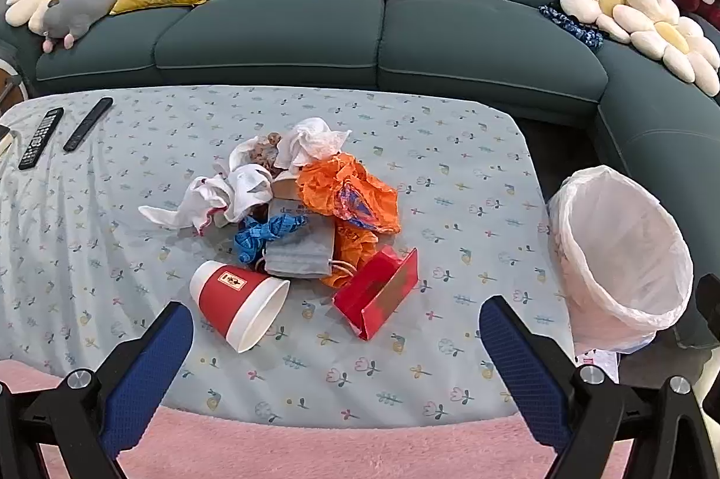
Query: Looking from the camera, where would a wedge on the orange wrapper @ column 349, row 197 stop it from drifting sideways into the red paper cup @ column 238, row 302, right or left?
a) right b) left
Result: b)
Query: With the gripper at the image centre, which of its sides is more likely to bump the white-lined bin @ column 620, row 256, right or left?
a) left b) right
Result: b)
